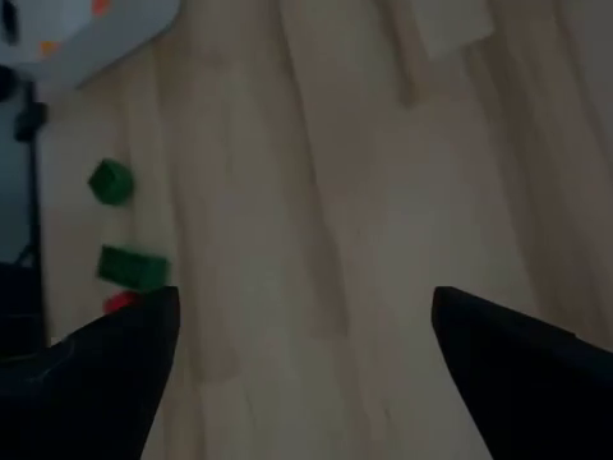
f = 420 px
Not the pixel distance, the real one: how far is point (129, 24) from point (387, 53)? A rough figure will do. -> about 241 millimeters
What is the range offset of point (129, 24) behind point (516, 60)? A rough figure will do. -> about 108 millimeters
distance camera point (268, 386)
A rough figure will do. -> about 301 millimeters
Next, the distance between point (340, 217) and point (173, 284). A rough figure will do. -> about 161 millimeters
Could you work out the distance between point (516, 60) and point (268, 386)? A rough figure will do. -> about 269 millimeters
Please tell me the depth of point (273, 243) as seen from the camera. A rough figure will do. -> about 314 millimeters
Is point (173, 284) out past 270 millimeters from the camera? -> yep
